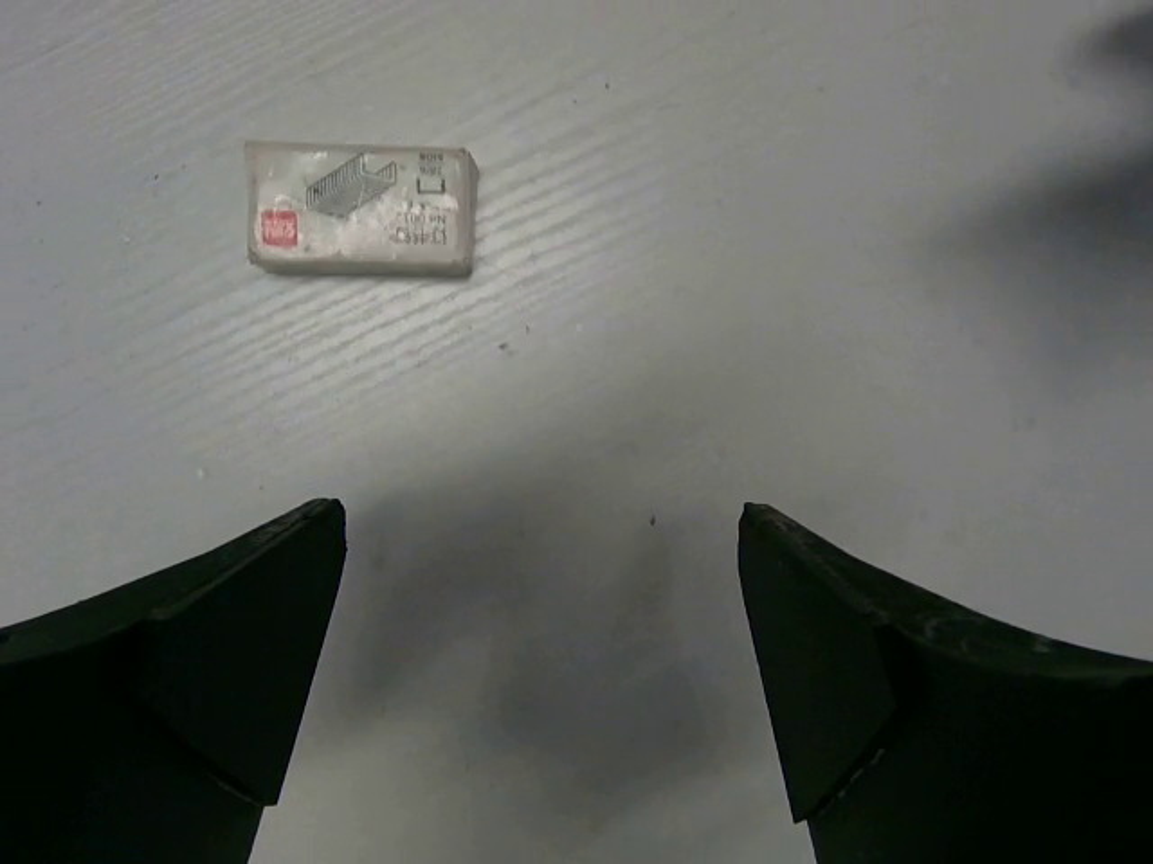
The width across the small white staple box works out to 31 mm.
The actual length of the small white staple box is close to 56 mm.
